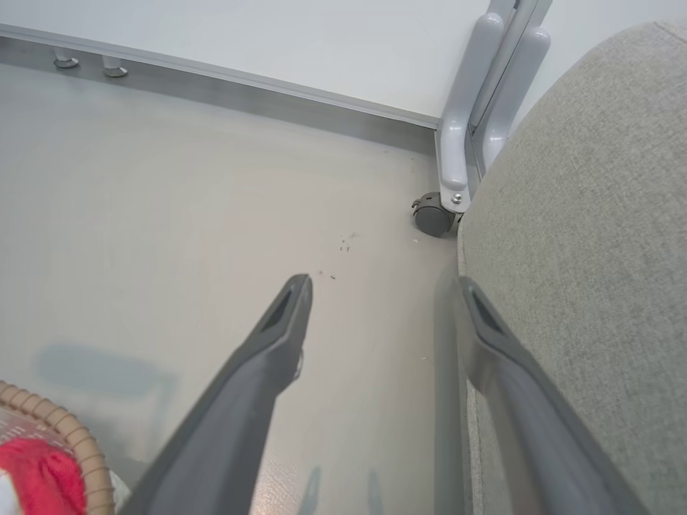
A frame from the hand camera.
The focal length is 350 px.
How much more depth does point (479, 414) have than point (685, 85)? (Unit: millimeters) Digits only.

83

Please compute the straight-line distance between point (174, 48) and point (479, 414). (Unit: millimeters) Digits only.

627

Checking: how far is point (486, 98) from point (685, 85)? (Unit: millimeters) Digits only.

402

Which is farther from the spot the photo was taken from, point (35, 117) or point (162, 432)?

point (35, 117)

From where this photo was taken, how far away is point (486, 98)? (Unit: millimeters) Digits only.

513

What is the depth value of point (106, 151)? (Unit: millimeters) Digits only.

508

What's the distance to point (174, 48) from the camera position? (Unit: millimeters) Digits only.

538

